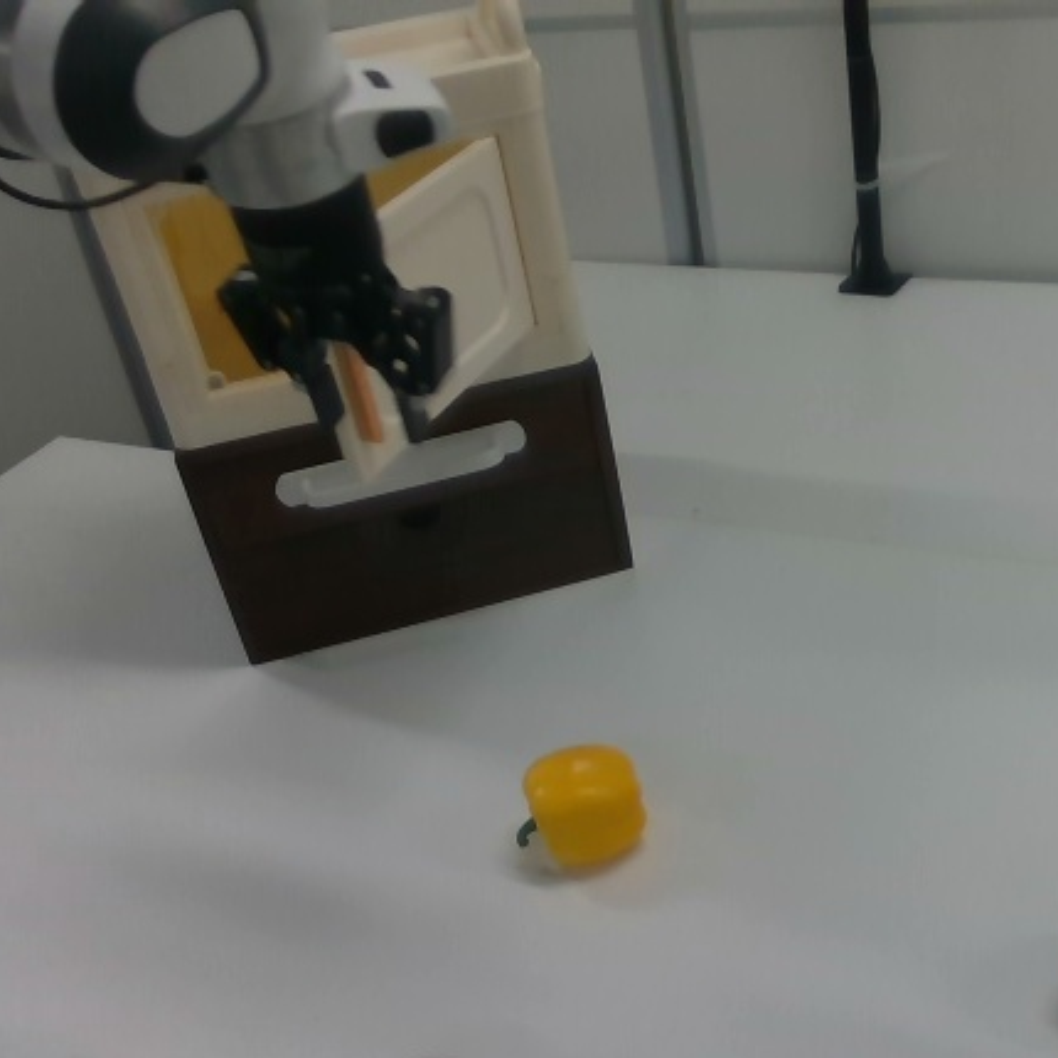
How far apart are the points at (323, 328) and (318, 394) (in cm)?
5.9
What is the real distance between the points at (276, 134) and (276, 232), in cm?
6.1
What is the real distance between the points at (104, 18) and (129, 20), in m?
0.010
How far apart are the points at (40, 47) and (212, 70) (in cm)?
7.1
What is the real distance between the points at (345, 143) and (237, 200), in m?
0.064
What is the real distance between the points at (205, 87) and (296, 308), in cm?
19.3
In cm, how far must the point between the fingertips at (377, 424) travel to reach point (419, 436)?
3.5
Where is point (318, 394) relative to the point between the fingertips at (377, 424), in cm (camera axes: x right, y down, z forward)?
-3.3, -1.6, -1.6
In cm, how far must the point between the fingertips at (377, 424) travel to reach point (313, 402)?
4.1
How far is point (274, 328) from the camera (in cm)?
90.9
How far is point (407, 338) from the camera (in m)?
0.883
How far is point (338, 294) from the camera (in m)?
0.844
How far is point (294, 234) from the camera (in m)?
0.790
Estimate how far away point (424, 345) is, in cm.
85.0
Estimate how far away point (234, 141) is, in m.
0.745
